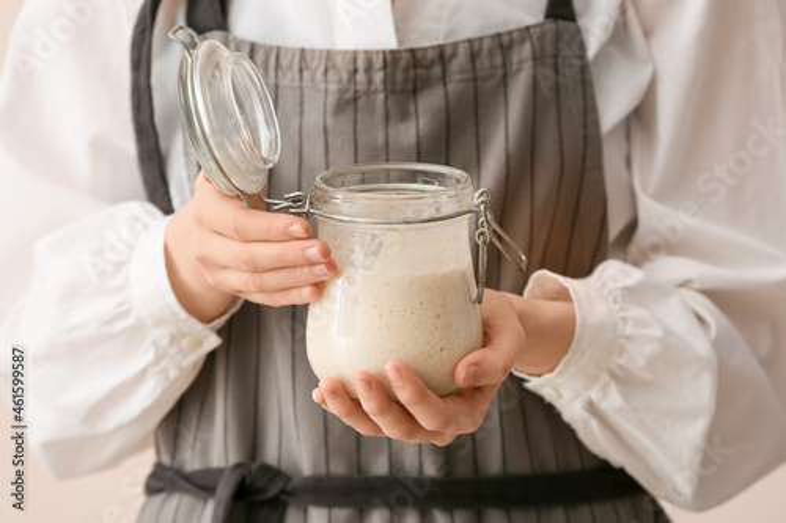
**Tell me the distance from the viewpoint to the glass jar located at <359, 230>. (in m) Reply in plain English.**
The distance between the lens and the glass jar located at <359, 230> is 0.693 metres.

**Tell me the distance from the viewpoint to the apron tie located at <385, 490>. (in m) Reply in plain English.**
The distance between the lens and the apron tie located at <385, 490> is 0.899 metres.

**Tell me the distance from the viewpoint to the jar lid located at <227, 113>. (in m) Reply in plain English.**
The distance between the lens and the jar lid located at <227, 113> is 0.687 metres.

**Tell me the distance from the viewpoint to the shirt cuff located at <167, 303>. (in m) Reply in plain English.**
The distance between the lens and the shirt cuff located at <167, 303> is 0.887 metres.

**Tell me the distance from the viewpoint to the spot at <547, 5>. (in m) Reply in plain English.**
The distance between the lens and the spot at <547, 5> is 0.919 metres.

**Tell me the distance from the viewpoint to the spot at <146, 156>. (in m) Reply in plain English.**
The distance between the lens and the spot at <146, 156> is 0.944 metres.

